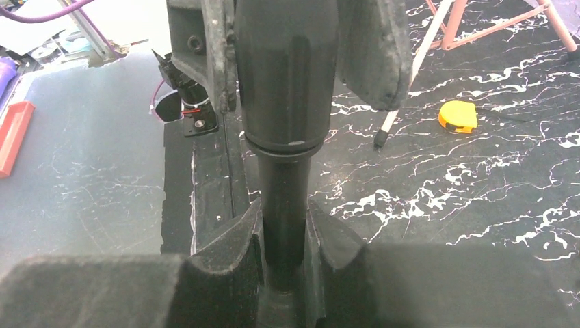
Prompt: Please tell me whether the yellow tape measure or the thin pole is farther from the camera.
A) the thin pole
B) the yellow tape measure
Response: B

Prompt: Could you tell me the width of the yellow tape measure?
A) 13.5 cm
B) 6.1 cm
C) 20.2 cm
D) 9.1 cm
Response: B

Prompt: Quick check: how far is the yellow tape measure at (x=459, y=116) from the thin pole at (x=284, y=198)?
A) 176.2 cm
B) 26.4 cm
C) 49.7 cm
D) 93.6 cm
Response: C

